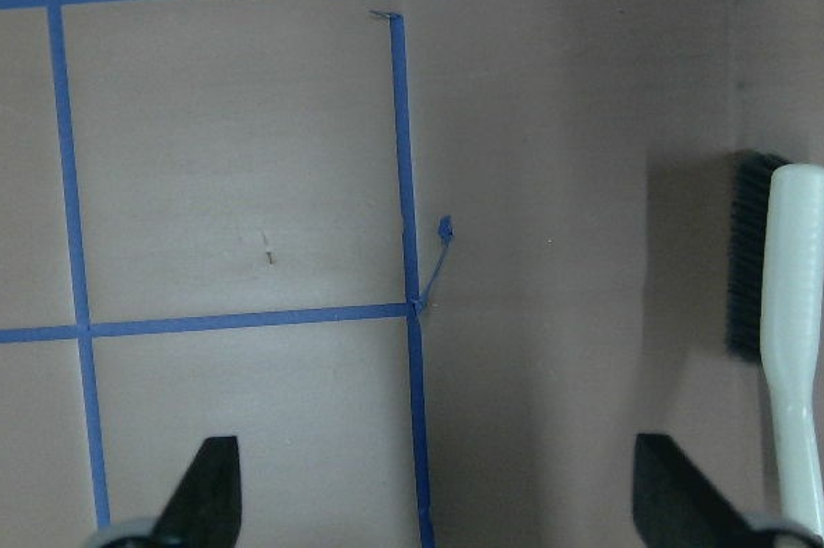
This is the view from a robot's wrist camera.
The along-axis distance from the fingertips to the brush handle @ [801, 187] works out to 26 cm.
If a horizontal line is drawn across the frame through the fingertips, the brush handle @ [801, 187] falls above it.
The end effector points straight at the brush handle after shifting 25 cm right and 5 cm up.
